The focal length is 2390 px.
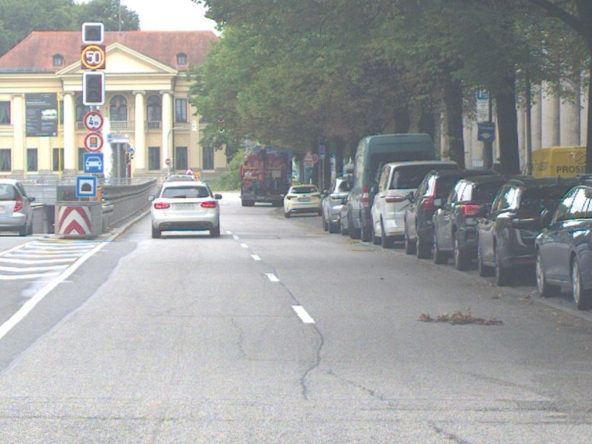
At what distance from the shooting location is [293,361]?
63.8ft

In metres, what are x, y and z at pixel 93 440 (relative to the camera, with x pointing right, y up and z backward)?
(-1.14, -1.22, -13.42)

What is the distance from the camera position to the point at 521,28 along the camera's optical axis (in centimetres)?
5080

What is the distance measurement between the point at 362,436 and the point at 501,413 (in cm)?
168

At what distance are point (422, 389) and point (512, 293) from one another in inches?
503

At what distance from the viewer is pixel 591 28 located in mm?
49290

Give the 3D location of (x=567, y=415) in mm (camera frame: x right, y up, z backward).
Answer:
(1742, -1232, -15371)

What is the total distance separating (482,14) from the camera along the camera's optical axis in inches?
1968

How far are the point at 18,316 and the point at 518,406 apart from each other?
9.42m

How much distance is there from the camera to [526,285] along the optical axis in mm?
31278

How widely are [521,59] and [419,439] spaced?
37908 millimetres

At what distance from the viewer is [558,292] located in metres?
29.8

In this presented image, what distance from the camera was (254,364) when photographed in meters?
19.0

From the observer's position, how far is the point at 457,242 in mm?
41628

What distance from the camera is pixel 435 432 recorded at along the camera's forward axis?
14199mm

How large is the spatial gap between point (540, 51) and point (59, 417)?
38018mm

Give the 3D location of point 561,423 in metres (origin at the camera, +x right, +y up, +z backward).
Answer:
(1.63, -1.23, -14.72)
